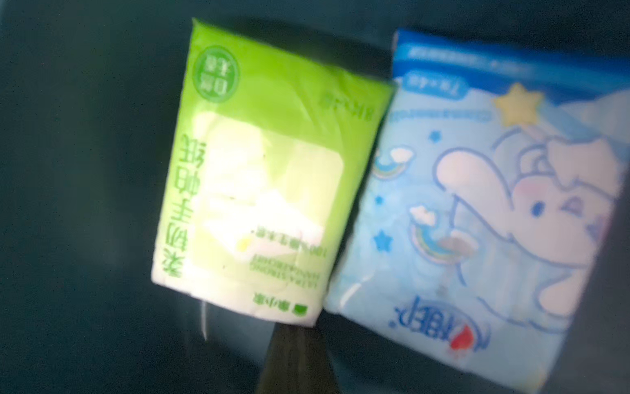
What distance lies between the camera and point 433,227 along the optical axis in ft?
0.24

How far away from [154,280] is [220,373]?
0.06m

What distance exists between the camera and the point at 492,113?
6.9cm

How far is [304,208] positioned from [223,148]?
2.5cm

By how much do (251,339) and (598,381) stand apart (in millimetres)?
117

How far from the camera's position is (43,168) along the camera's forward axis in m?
0.06

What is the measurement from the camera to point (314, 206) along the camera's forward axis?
7.2cm

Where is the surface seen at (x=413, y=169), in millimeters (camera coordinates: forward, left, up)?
(73, -25, 7)

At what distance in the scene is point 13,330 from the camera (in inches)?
2.30

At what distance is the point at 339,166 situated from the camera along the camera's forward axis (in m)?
0.07

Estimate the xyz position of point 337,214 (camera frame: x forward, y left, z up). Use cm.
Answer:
(7.4, -0.6, -0.4)

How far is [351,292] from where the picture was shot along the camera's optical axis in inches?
3.13

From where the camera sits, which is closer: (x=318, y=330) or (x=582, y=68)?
(x=582, y=68)

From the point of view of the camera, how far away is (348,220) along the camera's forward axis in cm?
7.9

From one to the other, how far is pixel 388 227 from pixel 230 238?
4.2 centimetres

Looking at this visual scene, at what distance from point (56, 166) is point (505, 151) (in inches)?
4.18

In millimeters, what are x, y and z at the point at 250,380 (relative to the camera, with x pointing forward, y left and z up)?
(116, 27, -70)

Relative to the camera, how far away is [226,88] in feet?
0.21

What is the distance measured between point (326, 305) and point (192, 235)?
4.3 cm
